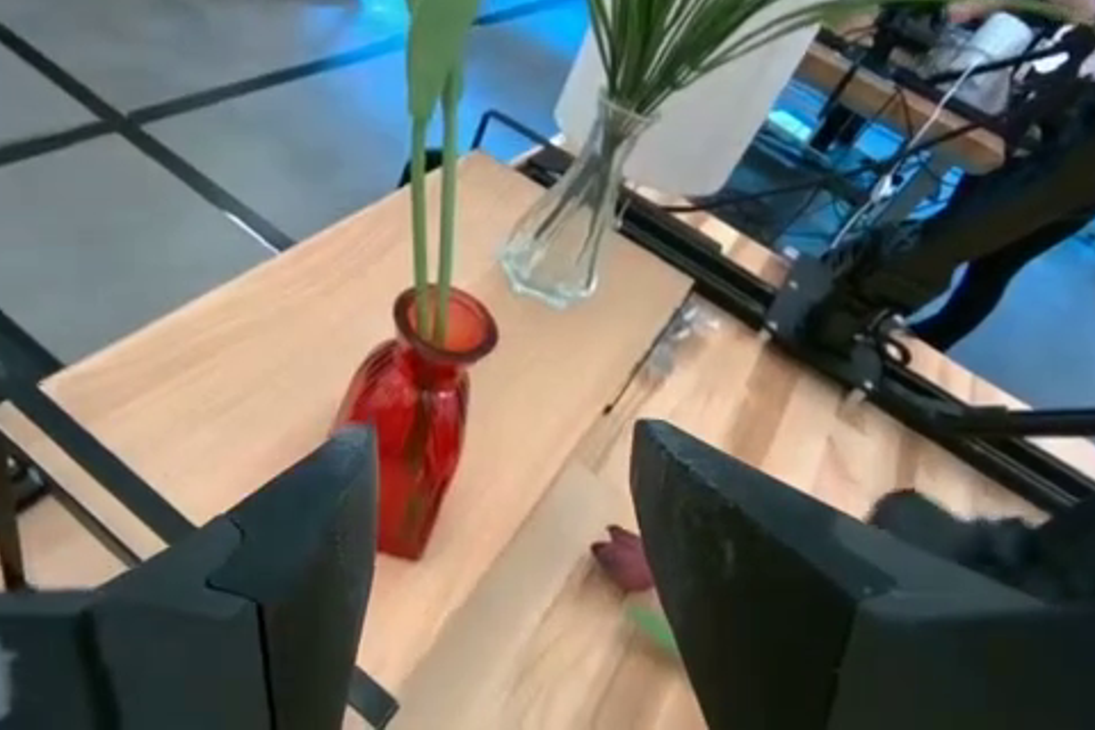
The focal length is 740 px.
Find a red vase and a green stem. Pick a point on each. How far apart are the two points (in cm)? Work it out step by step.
Red vase: pixel (407, 398), depth ≈ 26.7 cm
Green stem: pixel (452, 78), depth ≈ 22.9 cm
Difference across the image ≈ 10.4 cm
Depth difference = 26.7 − 22.9 = 3.8 cm
Distance = √(difference across the image² + depth difference²) = √(10.4² + 3.8²) = 11.1 cm
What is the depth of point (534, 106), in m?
3.063
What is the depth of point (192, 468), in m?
0.307
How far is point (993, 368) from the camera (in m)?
2.602
